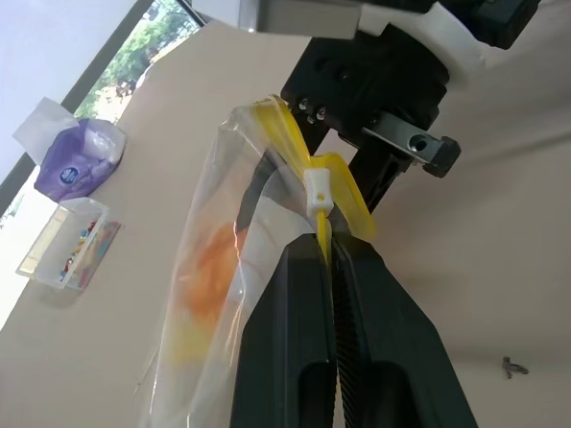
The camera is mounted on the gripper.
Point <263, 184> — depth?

Depth: 0.143 m.

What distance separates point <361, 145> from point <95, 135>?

That's roughly 0.466 m.

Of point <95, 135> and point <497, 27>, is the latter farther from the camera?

No

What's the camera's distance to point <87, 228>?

About 0.398 m.

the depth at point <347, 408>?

0.072 m from the camera.

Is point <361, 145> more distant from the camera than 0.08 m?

Yes

